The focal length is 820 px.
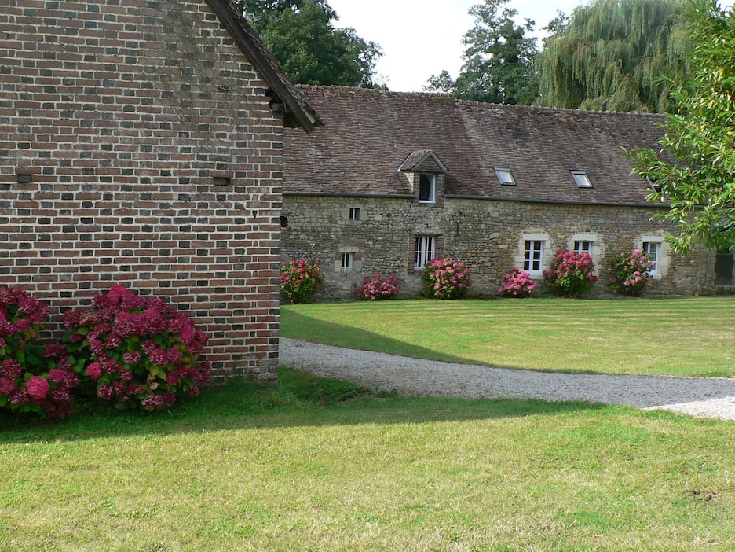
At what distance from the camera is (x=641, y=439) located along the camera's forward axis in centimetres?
733

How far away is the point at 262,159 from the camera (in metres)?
8.78

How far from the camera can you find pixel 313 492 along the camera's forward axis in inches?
228

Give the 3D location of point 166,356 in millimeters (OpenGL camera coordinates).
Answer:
(-1874, -752, -7586)

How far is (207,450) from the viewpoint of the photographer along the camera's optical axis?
22.3ft

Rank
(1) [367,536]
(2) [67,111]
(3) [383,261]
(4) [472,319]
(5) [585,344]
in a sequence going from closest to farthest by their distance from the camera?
(1) [367,536], (2) [67,111], (5) [585,344], (4) [472,319], (3) [383,261]

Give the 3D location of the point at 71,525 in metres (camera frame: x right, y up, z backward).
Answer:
(-1.84, -1.55, -5.05)

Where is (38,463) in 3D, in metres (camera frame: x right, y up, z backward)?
(-2.57, -1.46, -6.31)

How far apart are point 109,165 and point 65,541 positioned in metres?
4.40

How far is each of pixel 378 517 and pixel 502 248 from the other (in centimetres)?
2139

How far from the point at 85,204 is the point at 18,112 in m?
1.09

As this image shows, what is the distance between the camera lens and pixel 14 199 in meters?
7.86

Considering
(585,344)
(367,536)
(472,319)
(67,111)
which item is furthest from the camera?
(472,319)

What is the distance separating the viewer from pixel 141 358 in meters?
7.63

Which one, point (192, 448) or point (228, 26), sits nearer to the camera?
point (192, 448)

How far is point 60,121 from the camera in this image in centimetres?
800

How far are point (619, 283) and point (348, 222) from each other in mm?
9619

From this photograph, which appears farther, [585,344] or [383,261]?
[383,261]

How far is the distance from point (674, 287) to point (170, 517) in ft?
85.7

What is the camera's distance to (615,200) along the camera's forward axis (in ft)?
88.7

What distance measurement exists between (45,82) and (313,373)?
508 cm

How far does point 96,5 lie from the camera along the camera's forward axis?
8.11 m
